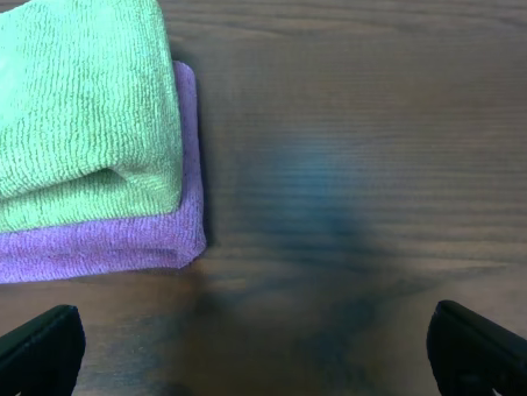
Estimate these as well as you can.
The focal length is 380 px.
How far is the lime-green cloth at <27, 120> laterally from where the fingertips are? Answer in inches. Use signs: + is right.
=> -3.1
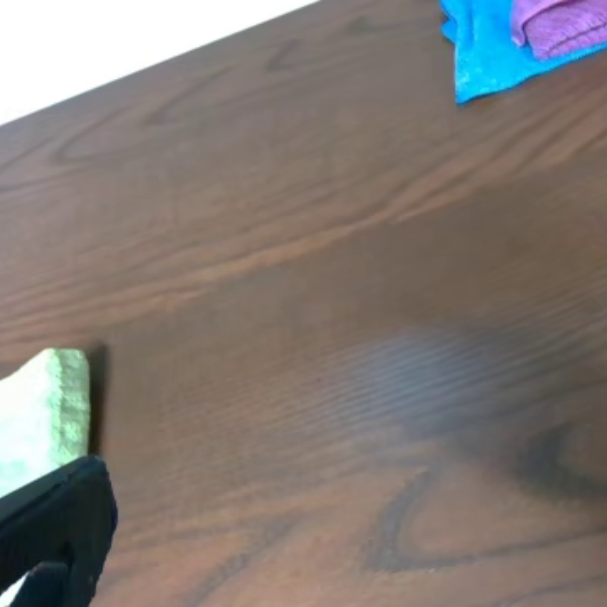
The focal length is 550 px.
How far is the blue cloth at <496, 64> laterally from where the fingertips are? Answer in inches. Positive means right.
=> 4.0
